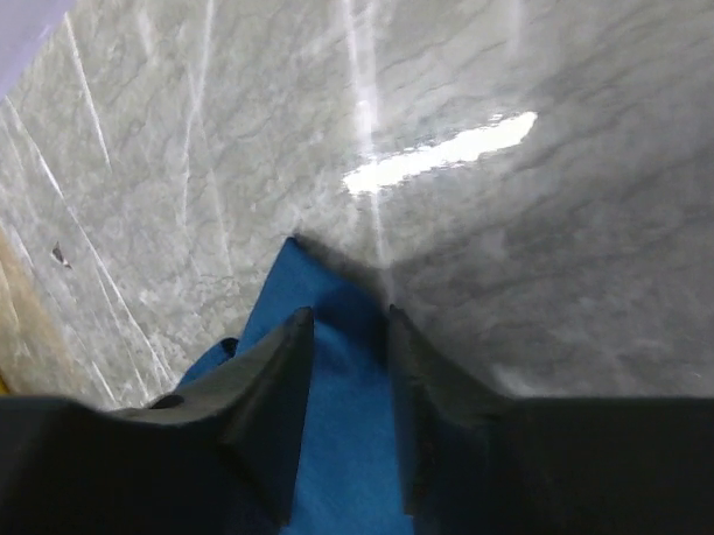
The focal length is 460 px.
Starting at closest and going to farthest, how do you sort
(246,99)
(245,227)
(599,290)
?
(599,290), (246,99), (245,227)

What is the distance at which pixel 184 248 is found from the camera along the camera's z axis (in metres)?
0.205

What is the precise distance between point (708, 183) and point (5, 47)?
0.942 feet

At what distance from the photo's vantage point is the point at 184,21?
153 mm

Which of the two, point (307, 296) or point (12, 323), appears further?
point (12, 323)

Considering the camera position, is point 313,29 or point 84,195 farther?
point 84,195

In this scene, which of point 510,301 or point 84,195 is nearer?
point 510,301

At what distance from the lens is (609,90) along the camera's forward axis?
9.3cm

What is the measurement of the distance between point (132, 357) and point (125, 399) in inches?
2.18

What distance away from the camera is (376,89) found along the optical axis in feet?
0.402

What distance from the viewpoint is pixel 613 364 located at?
11.5cm

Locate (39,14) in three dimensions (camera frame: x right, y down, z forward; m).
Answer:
(-0.137, -0.109, 0.197)

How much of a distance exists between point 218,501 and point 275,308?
0.114 metres

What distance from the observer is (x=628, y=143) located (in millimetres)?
95

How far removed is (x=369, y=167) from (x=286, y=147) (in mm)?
32

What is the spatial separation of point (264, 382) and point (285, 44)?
99 millimetres

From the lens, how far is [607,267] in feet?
0.349

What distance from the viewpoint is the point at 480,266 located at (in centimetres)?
12.5

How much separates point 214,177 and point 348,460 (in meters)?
0.124

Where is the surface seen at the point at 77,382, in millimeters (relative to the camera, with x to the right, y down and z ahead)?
(-224, 92, 369)

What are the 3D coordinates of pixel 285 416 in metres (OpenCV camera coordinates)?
(-0.015, 0.031, 0.096)

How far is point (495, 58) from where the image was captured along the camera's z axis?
10.3 centimetres

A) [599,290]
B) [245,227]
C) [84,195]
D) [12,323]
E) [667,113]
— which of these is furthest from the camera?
[12,323]
